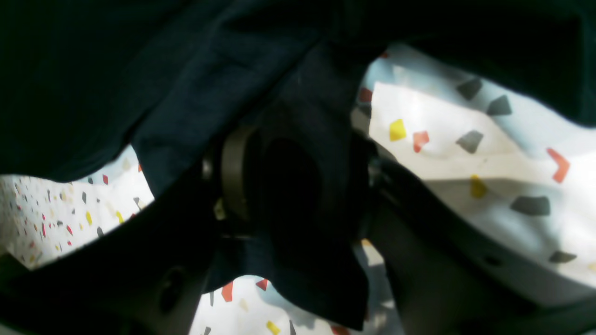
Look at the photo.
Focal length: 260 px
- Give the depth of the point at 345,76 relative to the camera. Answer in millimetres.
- approximately 96 millimetres
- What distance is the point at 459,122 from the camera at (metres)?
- approximately 0.087 metres
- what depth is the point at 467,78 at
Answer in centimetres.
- approximately 8.2 centimetres
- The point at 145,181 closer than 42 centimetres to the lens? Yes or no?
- yes
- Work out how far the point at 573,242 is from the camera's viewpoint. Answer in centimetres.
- approximately 7.8 centimetres
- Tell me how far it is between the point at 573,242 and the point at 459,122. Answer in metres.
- approximately 0.050 metres
